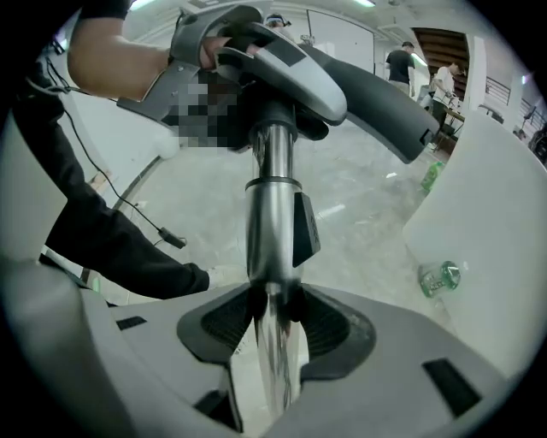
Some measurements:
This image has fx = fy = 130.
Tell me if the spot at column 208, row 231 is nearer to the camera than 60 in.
yes
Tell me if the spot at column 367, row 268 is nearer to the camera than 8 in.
no
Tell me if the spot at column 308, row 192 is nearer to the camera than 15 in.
no
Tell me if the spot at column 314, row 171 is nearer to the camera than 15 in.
no
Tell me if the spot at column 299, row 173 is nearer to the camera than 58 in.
yes
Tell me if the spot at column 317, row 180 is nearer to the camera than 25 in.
no
